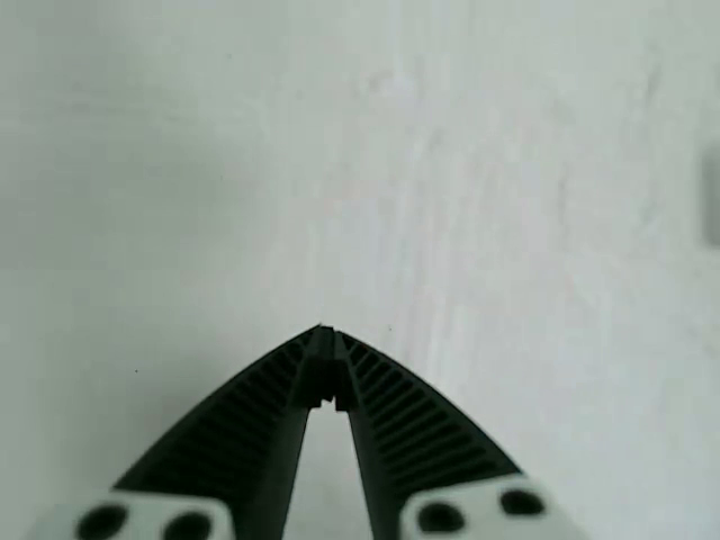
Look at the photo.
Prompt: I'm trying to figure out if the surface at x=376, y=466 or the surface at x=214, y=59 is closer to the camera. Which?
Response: The surface at x=376, y=466

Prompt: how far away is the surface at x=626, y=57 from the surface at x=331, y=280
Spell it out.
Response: Fourteen centimetres

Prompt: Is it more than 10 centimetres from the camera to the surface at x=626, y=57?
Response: Yes

